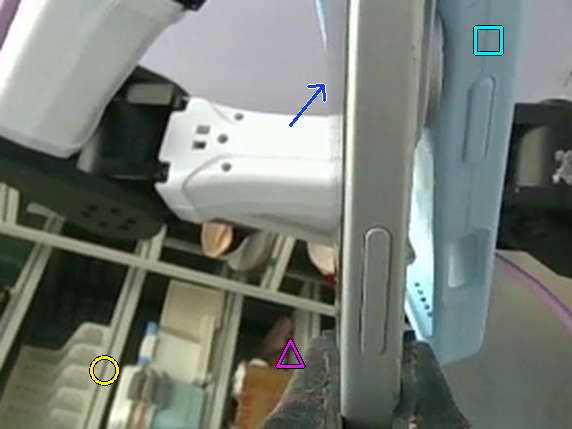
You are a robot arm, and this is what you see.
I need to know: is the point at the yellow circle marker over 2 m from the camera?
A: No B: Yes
B
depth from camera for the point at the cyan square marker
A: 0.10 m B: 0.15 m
A
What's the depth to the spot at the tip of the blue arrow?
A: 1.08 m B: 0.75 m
B
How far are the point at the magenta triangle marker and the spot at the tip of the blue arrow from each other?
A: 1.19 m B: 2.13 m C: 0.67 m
B
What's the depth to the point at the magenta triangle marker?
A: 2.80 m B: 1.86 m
A
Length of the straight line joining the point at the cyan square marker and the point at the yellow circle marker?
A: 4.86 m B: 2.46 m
B
